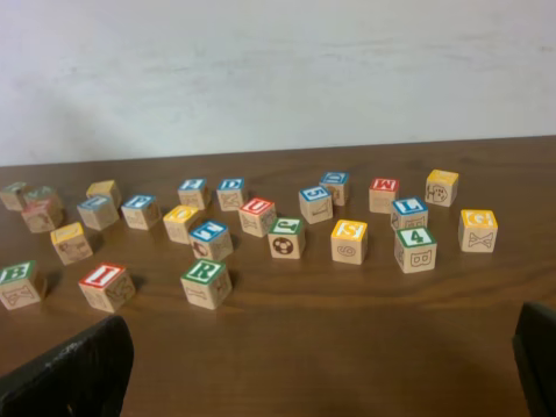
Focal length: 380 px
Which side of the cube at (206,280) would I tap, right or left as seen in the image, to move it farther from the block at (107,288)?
Left.
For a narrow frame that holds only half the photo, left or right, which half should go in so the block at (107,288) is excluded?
Right.
